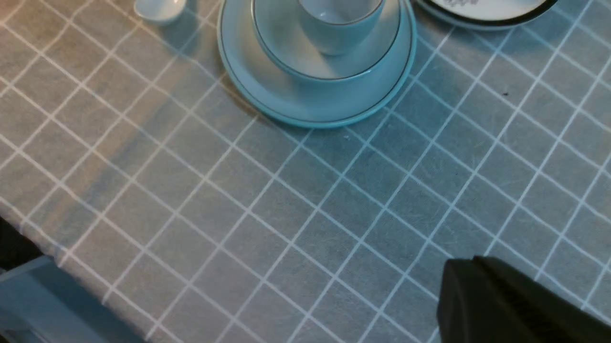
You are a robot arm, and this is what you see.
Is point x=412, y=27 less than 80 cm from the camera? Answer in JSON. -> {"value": true}
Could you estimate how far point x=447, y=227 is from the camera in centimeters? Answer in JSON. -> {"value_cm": 39.5}
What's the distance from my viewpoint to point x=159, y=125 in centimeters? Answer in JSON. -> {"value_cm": 39.1}
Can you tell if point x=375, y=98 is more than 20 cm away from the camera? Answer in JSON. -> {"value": true}
